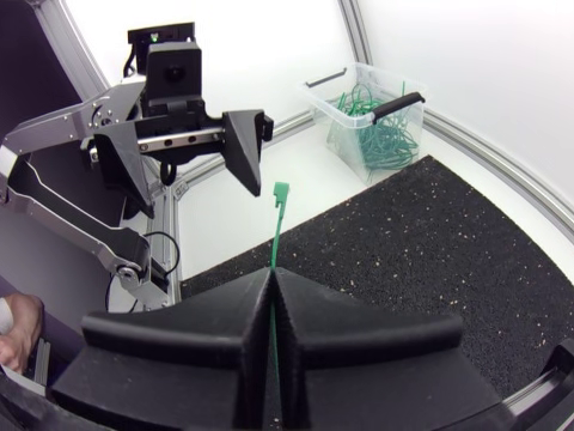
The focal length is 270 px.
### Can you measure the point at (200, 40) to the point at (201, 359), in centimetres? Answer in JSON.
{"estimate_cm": 74.3}

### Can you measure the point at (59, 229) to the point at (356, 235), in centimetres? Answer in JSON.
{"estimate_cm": 49.9}

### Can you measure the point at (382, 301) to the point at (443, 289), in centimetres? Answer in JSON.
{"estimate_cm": 9.3}

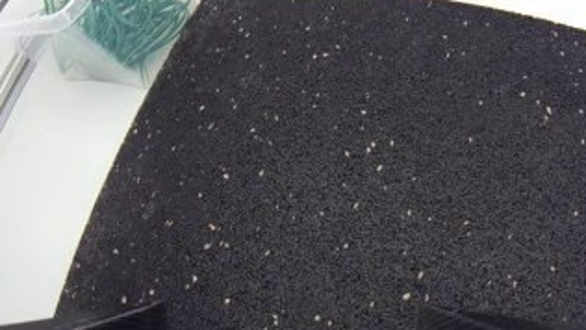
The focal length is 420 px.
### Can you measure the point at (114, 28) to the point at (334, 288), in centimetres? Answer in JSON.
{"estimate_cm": 35.9}

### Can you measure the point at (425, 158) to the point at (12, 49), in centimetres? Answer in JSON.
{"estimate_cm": 72.9}

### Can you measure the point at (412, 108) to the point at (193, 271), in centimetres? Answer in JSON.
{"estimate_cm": 24.7}

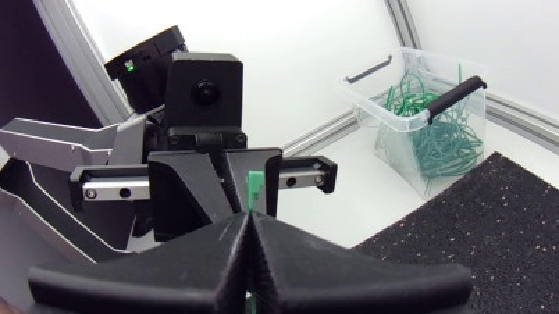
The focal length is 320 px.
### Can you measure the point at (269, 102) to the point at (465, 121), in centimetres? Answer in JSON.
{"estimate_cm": 46.5}

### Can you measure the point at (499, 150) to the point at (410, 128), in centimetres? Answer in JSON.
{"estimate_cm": 25.6}

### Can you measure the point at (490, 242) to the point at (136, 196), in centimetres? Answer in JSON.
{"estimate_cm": 42.1}

